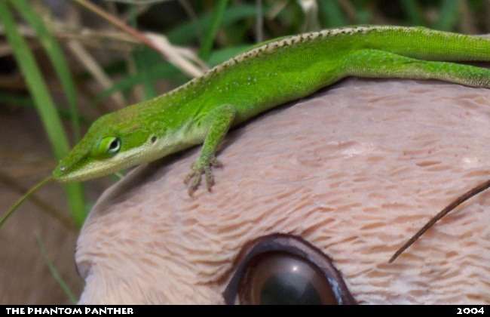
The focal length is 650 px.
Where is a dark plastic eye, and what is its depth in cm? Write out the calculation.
Location: (285, 275)
Endpoints: (235, 270), (344, 281)
Apparent size = √((344 − 235)² + (281 − 270)²) = 110 px
Real size ≈ 1.7 cm
Depth = focal length × real size ÷ apparent size = 650 × 1.7 ÷ 110 = 10.0 cm
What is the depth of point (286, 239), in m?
0.10
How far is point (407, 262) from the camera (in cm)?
9.9
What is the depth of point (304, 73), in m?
0.13
